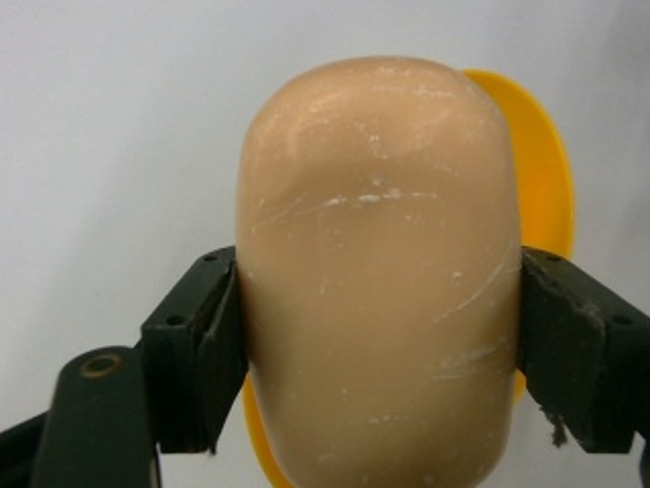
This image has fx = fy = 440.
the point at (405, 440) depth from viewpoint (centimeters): 8.0
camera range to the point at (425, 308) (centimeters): 7.7
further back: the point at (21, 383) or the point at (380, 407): point at (21, 383)
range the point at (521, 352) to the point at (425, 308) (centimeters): 2.7
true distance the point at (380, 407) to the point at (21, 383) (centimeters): 17.7
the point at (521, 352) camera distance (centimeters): 8.8
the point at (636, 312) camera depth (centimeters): 6.7
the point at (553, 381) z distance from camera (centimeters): 7.7
